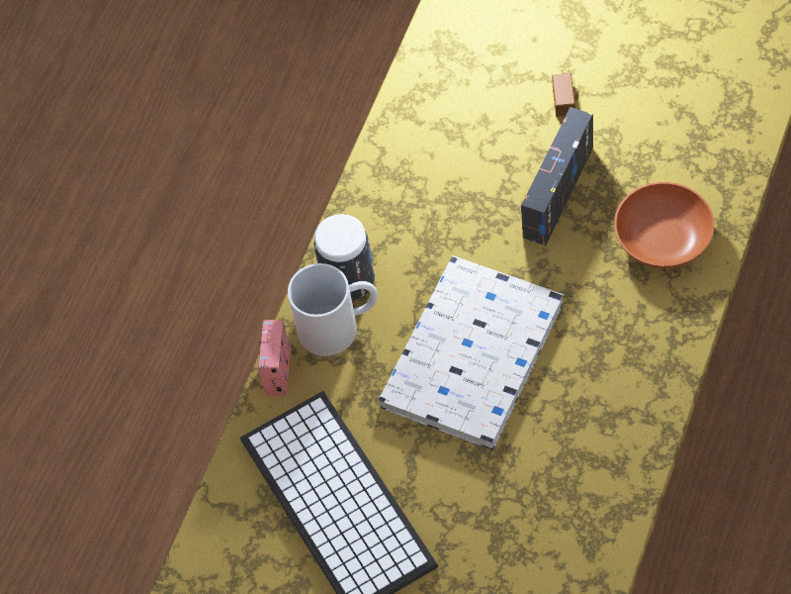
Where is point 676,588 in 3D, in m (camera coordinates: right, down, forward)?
(0.469, 0.485, 3.456)

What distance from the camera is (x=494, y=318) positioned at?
111.67 inches

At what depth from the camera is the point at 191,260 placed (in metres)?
3.860

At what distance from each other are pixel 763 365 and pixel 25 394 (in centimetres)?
132.2

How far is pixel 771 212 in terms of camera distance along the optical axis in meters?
3.809

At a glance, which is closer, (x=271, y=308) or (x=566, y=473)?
(x=566, y=473)

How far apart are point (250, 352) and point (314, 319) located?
3.276 ft

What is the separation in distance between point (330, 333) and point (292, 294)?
0.242ft

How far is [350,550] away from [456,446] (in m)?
0.207

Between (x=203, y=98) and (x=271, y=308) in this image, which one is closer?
(x=271, y=308)

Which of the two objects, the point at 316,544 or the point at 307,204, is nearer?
the point at 316,544

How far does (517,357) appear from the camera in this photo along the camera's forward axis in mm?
2802

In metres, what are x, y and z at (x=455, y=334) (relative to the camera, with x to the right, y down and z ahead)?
(0.082, 0.051, 2.829)

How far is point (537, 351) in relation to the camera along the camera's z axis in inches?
111.02

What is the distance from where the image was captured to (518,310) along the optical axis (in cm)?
283.9

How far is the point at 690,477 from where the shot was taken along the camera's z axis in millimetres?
3555

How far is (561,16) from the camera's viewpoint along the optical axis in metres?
3.115
